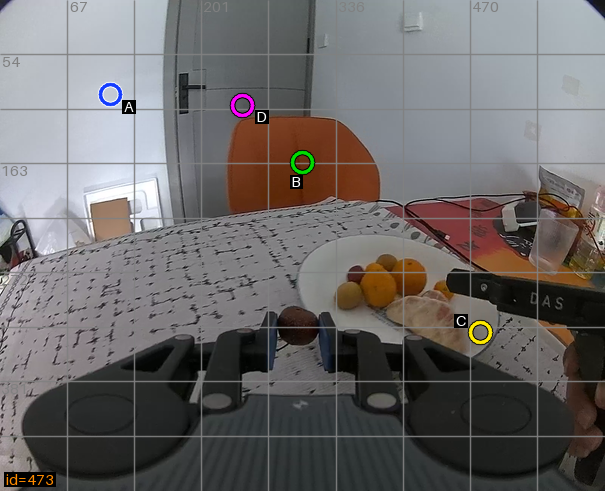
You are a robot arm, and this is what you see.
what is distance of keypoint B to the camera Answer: 0.787 meters
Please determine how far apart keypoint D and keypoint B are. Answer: 0.925 meters
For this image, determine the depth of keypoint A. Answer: 1.072 meters
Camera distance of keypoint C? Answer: 0.207 meters
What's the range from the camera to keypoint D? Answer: 1.430 meters
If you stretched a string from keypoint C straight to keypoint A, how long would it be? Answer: 1.720 meters
